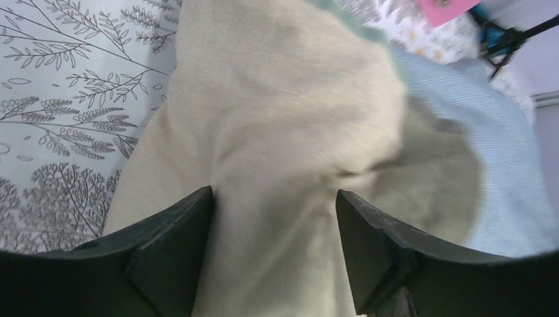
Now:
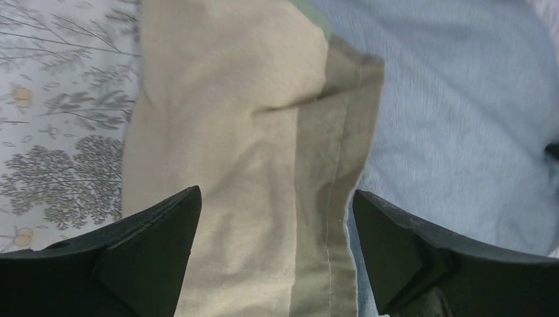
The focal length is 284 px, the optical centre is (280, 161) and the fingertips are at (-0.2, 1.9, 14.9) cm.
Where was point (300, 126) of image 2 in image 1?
[378, 198]
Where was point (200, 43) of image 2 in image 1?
[282, 73]
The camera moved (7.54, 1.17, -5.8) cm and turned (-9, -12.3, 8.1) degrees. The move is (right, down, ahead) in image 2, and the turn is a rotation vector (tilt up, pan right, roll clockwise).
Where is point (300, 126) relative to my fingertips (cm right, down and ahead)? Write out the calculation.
Same point in image 1: (378, 198)
Lens distortion: small
Without the rotation = (378, 198) rotated by (9, 12.3, -8.1) degrees = (454, 134)
Parallax in x = 454 - 300 = 154 px
Pixels from centre = 454 - 280 = 174 px
Depth = (focal length × move right - pixels from centre × move ahead) / parallax = (284 × 7.54 - 174 × (-5.8)) / 154 = (2141.36 - (-1009.2)) / 154 = 3150.56 / 154 = 20.5 cm
Right of the camera = (x - centre x) × depth / focal length = (300 - 280) × 20.5 / 284 = 1.4 cm
Down from the camera = (y - centre y) × depth / focal length = (126 - 161) × 20.5 / 284 = -2.5 cm
Offset = (right, down, depth) - fingertips = (1.4, -2.5, 20.5) - (-0.2, 1.9, 14.9) = (1.6, -4.4, 5.6) cm
Would closing now pinch that exact spot? no
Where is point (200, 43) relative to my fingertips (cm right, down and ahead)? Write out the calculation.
Same point in image 1: (282, 73)
Lens distortion: small
Without the rotation = (282, 73) rotated by (9, 12.3, -8.1) degrees = (329, 15)
Parallax in x = 329 - 200 = 129 px
Pixels from centre = 329 - 280 = 49 px
Depth = (focal length × move right - pixels from centre × move ahead) / parallax = (284 × 7.54 - 49 × (-5.8)) / 129 = (2141.36 - (-284.2)) / 129 = 2425.56 / 129 = 18.8 cm
Right of the camera = (x - centre x) × depth / focal length = (200 - 280) × 18.8 / 284 = -5.3 cm
Down from the camera = (y - centre y) × depth / focal length = (43 - 161) × 18.8 / 284 = -7.8 cm
Offset = (right, down, depth) - fingertips = (-5.3, -7.8, 18.8) - (-0.2, 1.9, 14.9) = (-5.1, -9.7, 3.9) cm
Would closing now pinch that exact spot? no
